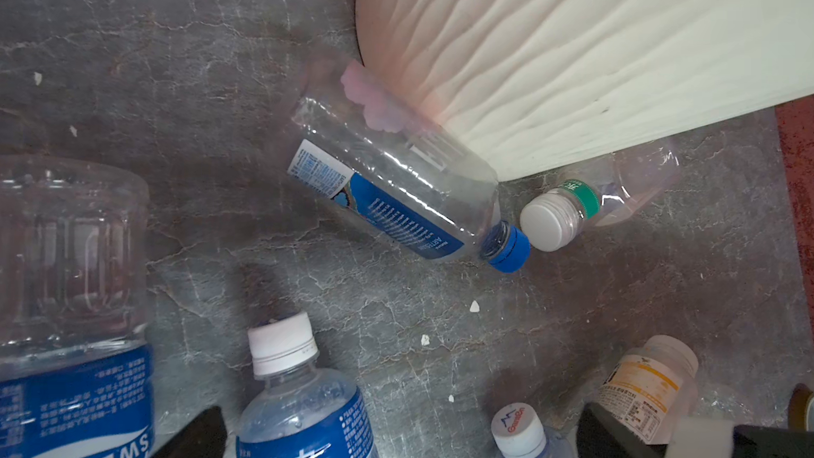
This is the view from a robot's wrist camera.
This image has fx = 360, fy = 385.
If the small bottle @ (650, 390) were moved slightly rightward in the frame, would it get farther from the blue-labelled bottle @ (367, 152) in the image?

yes

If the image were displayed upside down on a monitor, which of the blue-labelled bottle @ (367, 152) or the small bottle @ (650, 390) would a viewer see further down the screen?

the blue-labelled bottle

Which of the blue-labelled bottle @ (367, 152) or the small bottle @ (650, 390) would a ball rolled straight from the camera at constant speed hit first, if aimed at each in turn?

the blue-labelled bottle

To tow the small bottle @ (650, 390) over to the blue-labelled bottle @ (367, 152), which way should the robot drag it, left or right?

left

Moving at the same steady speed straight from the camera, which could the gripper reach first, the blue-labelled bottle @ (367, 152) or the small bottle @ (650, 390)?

the blue-labelled bottle

